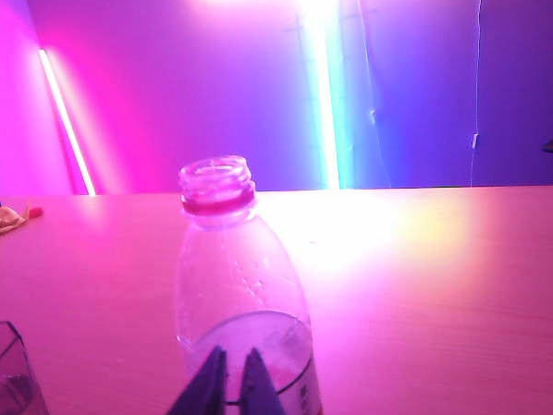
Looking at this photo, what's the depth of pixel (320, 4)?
168.8cm
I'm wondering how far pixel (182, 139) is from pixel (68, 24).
82.2cm
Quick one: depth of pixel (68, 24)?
218.0cm
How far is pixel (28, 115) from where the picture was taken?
230.1cm
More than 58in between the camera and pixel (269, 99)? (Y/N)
Y
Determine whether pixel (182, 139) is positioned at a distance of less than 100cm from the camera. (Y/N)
N
